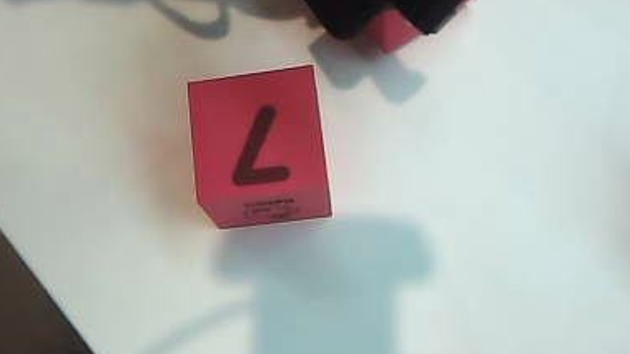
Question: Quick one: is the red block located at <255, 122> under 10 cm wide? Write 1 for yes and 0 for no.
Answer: 1

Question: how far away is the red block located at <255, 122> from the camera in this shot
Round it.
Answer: 29 cm.

